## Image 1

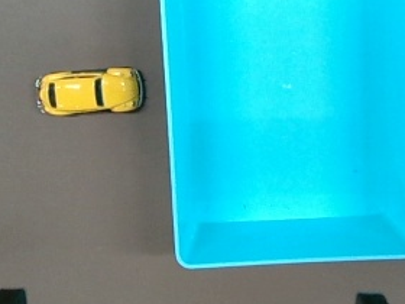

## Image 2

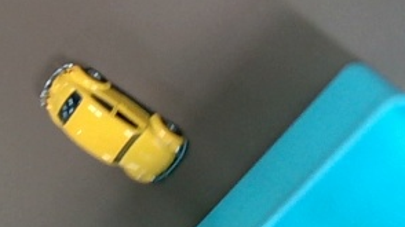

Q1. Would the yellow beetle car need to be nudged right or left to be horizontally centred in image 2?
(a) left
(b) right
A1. b

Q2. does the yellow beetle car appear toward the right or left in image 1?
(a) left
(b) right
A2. a

